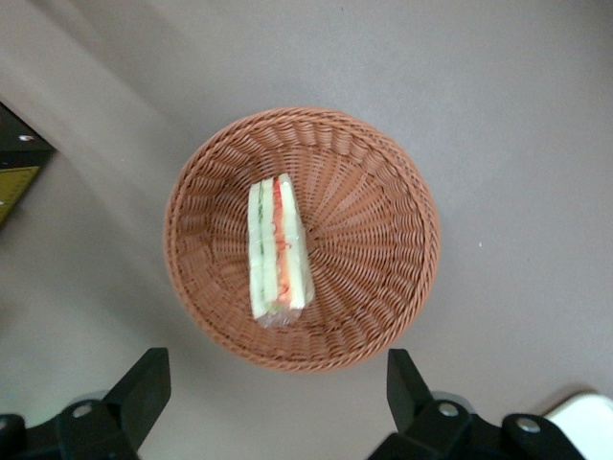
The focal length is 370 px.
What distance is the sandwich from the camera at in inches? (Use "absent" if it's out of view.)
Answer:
13.9
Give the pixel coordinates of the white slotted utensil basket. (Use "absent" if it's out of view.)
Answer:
absent
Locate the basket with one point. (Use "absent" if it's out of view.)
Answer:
(383, 220)
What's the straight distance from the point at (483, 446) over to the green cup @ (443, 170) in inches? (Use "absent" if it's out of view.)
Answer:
absent
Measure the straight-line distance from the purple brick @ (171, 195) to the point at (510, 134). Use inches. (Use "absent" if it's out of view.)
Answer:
absent
